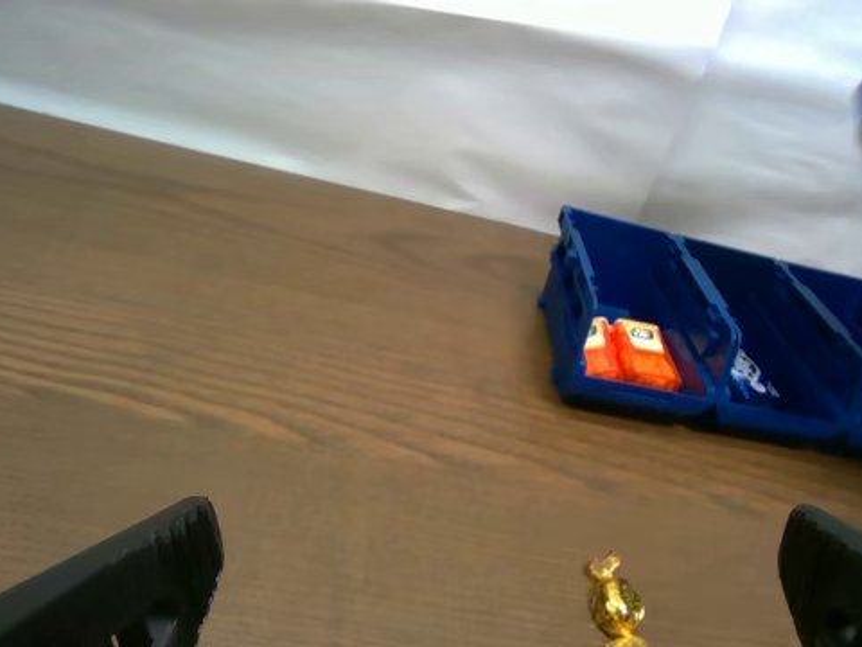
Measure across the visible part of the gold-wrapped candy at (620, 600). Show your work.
Real size ≈ 2.3 cm
Edges: (589, 602), (639, 599)
Apparent size = sqrt((639 - 589)^2 + (602 - 599)^2) = 50 px
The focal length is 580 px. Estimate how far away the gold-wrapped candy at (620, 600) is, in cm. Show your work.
Depth = focal length * real size / apparent size = 580 * 2.3 / 50 = 26.7 cm
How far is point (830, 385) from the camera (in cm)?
40.4
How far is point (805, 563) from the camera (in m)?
0.085
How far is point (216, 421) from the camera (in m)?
0.310
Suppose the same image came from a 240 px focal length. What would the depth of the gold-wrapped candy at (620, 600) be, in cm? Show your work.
Depth = focal length * real size / apparent size = 240 * 2.3 / 50 = 11.0 cm
